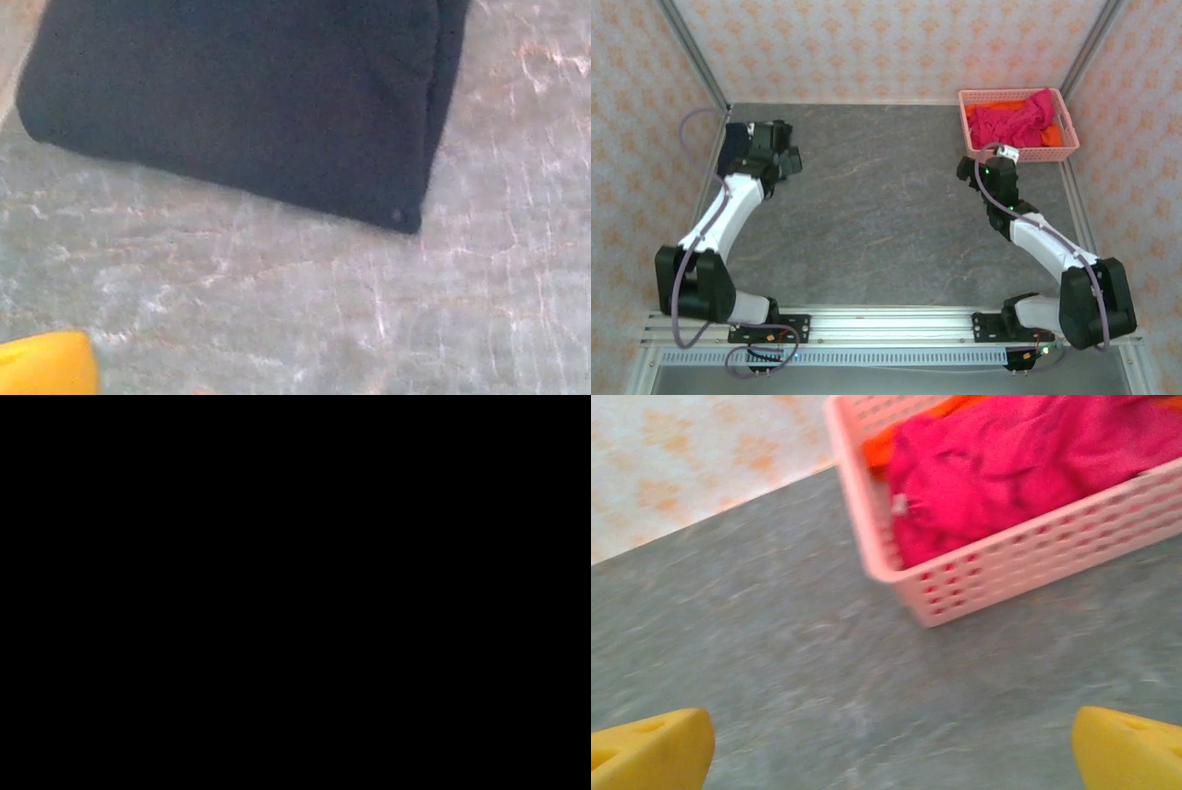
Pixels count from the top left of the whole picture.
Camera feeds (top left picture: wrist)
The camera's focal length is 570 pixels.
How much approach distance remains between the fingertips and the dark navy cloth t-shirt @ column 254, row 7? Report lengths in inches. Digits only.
9.1
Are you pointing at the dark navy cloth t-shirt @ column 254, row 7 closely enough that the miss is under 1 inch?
No.
